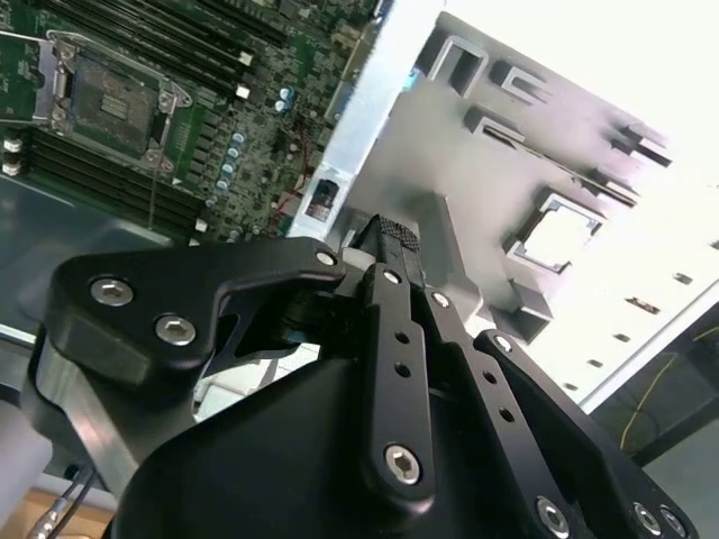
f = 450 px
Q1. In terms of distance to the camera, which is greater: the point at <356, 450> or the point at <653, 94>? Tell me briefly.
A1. Farther: the point at <653, 94>

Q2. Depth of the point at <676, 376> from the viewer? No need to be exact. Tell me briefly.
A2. Approximately 155cm.

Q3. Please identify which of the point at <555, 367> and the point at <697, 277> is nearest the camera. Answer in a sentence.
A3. The point at <697, 277> is closer.

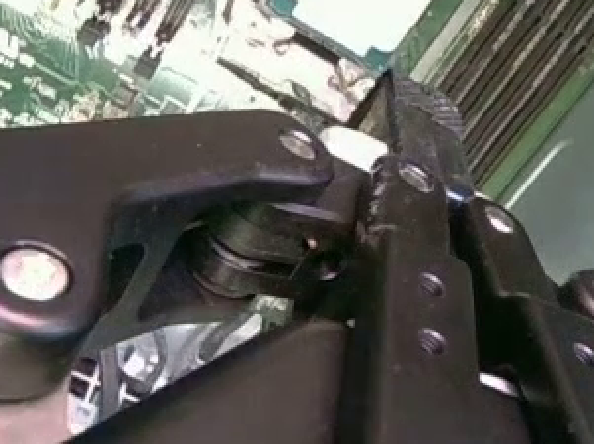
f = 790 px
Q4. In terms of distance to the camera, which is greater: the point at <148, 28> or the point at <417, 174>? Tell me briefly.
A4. Farther: the point at <148, 28>

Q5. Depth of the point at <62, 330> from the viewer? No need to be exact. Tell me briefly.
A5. Approximately 7cm.

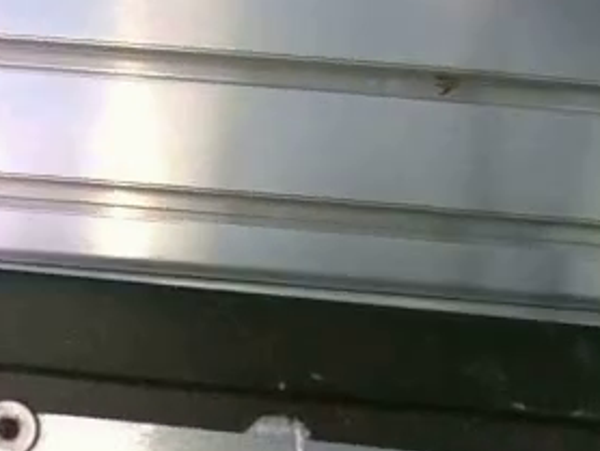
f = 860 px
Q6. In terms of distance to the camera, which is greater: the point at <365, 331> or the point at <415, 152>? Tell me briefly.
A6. Farther: the point at <415, 152>

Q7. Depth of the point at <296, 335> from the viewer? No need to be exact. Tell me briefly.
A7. Approximately 7cm.

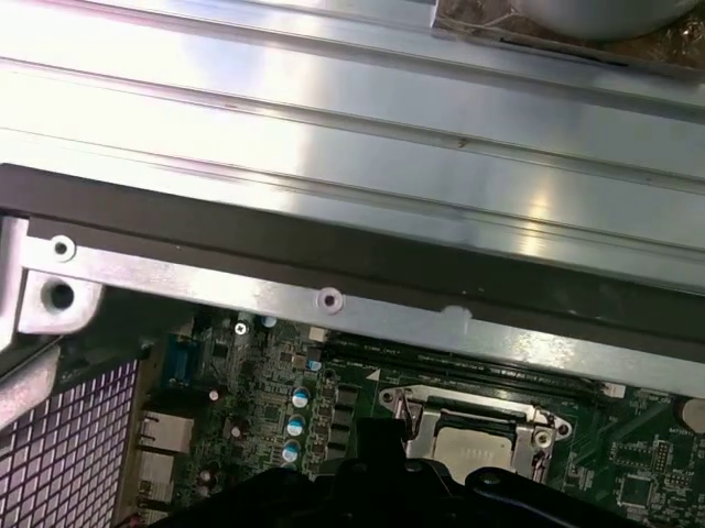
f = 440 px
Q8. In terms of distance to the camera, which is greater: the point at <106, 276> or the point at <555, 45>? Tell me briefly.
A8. Farther: the point at <555, 45>

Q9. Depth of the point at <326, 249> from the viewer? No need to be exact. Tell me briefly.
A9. Approximately 8cm.

